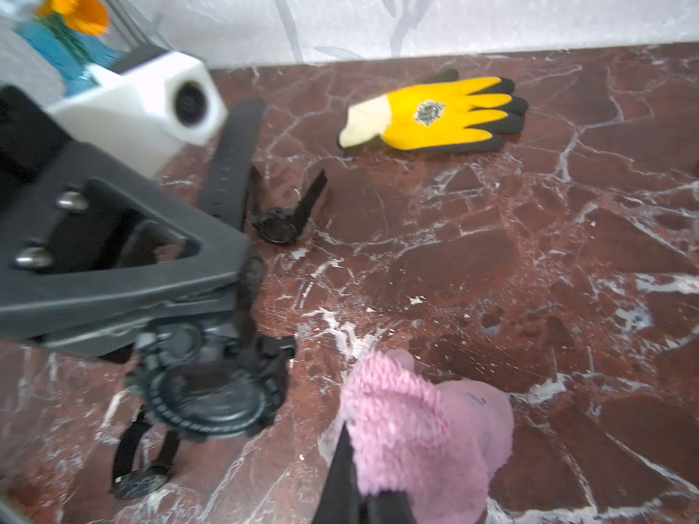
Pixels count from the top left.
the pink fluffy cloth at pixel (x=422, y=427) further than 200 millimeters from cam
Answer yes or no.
No.
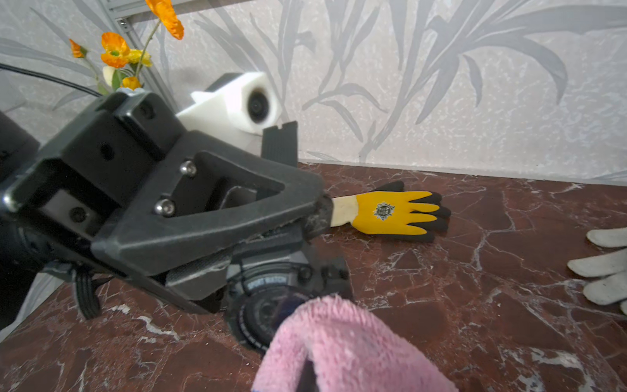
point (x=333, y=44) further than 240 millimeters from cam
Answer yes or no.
Yes.
